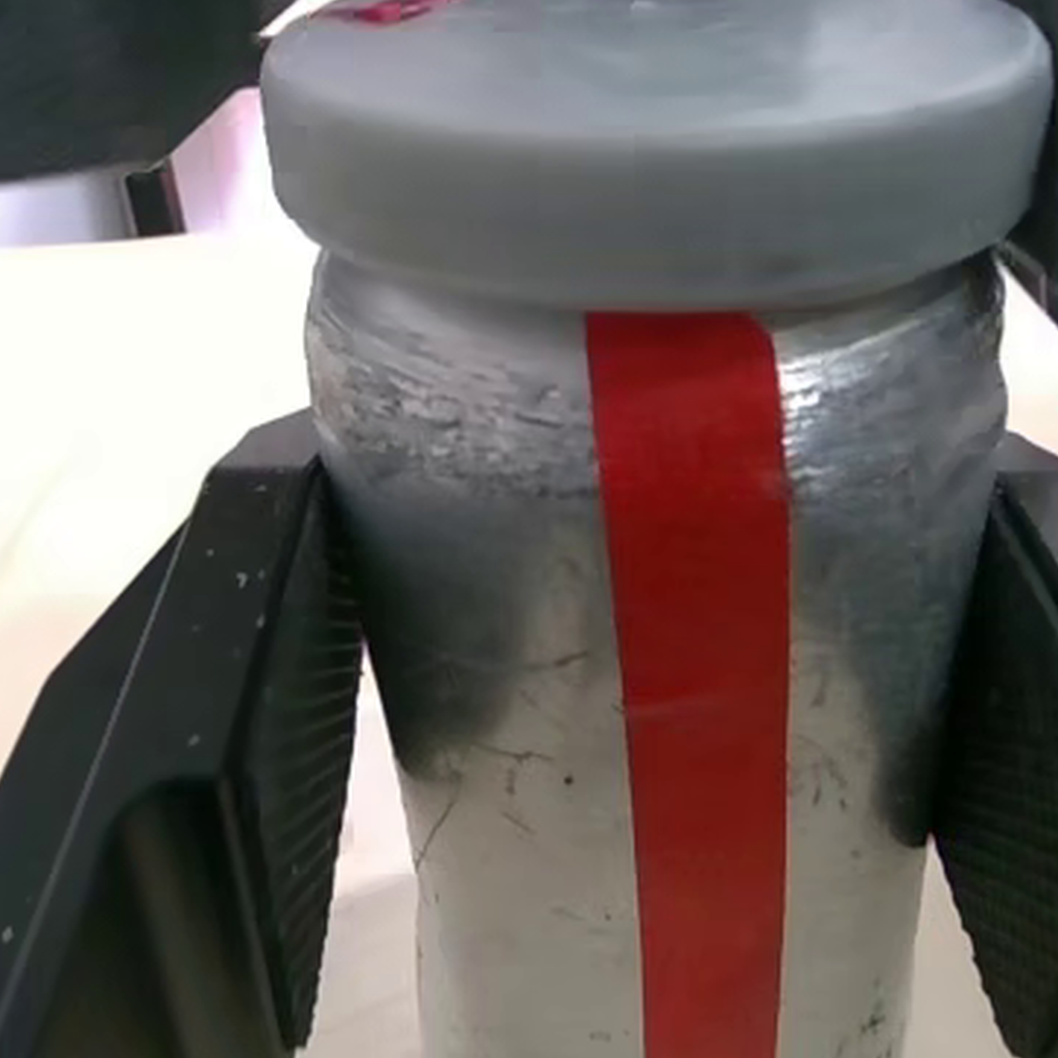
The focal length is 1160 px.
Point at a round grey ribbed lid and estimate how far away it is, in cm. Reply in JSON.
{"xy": [647, 127], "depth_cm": 5.7}
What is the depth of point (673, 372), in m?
0.06
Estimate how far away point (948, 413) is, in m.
0.07
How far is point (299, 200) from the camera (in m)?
0.07
